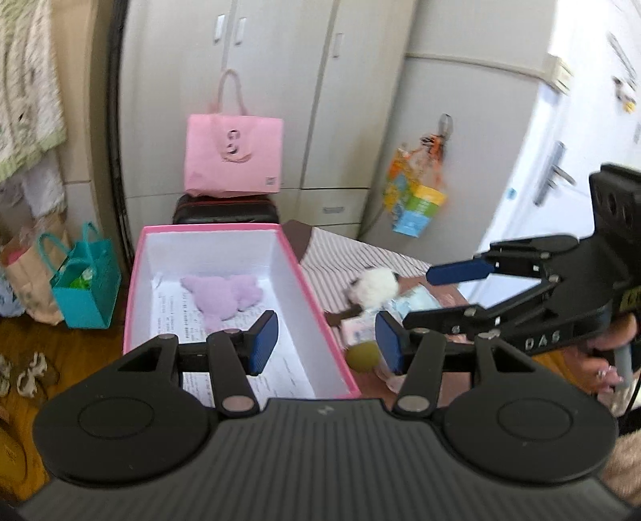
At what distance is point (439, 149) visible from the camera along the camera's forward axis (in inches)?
35.98

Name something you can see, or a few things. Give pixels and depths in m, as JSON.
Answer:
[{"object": "green ball", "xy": [363, 356], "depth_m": 0.373}, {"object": "pink paper bag", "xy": [234, 156], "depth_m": 0.896}, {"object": "teal bag", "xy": [86, 279], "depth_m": 0.779}, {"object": "pink box", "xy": [327, 329], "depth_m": 0.301}, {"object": "purple plush toy", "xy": [224, 299], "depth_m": 0.401}, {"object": "black suitcase", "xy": [224, 211], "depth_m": 0.927}]

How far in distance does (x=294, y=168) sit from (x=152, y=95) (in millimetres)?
611

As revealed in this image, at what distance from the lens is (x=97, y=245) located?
0.856 metres

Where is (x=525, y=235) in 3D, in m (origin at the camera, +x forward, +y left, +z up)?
(0.842, -0.676, 0.038)

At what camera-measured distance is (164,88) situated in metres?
0.764

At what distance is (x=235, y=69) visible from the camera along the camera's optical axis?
2.717 ft

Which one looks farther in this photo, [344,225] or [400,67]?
[344,225]

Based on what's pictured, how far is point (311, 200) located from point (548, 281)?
116.5 centimetres

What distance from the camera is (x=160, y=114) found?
0.807 meters

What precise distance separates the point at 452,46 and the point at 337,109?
510mm

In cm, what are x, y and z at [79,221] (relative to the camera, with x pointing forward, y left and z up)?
(95.4, 103.8, 10.9)

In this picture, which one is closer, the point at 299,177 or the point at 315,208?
the point at 299,177

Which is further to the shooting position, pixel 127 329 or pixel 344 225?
pixel 344 225

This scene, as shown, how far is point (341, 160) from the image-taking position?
1.215 m

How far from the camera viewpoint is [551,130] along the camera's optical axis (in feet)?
2.044

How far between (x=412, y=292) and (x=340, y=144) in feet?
2.825

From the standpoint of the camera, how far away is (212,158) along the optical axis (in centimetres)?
86.8
